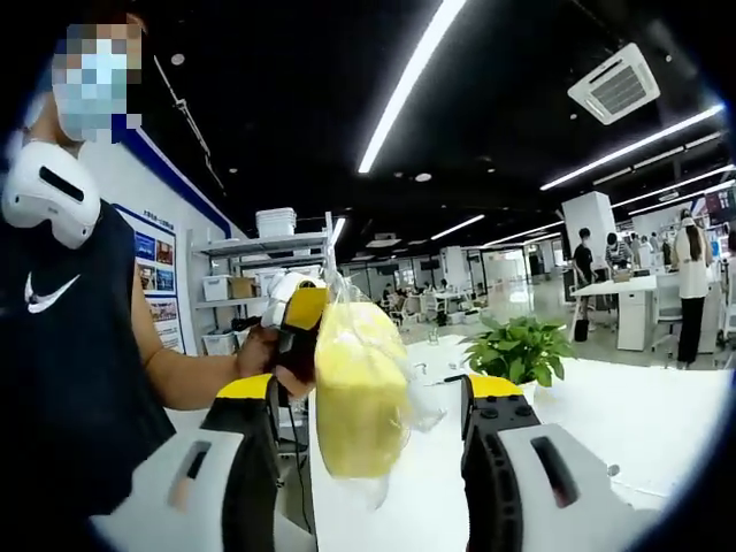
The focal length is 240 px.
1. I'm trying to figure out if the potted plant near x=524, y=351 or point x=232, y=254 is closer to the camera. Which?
the potted plant near x=524, y=351
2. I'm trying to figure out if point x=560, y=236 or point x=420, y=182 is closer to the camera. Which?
point x=420, y=182
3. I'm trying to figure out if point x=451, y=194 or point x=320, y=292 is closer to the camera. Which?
point x=320, y=292
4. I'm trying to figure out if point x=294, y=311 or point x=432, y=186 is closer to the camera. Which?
point x=294, y=311
